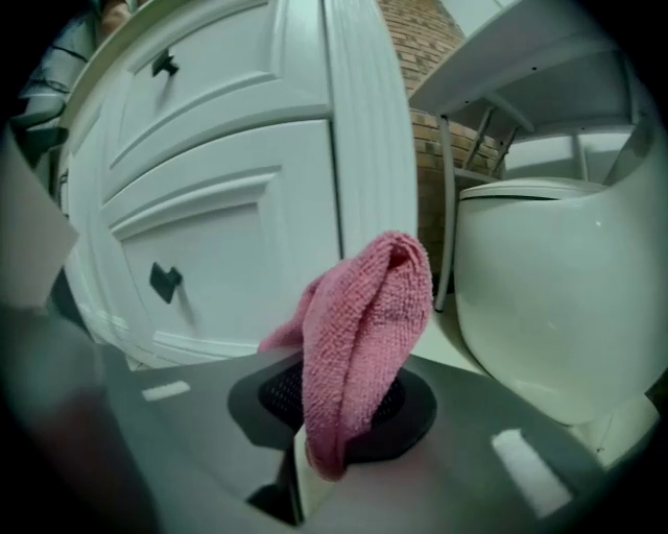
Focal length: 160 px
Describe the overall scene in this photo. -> A pink, fuzzy cloth is held up at the gripper in the foreground. Behind it is a white cabinet with panelled fronts and dark knobs, and to the right is a rounded white fixture that looks like a toilet, with a white shelf unit above it. Part of a brick-patterned wall shows between them.
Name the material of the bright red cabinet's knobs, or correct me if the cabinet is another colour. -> The cabinet is white, not red.
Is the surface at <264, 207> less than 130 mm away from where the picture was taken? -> Yes
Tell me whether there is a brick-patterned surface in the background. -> Yes, a brick-patterned wall is visible in the background.
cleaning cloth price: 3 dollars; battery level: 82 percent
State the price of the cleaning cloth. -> The cleaning cloth costs 3 dollars.
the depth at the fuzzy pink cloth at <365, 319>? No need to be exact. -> 66 mm
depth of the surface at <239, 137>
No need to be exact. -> 74 mm
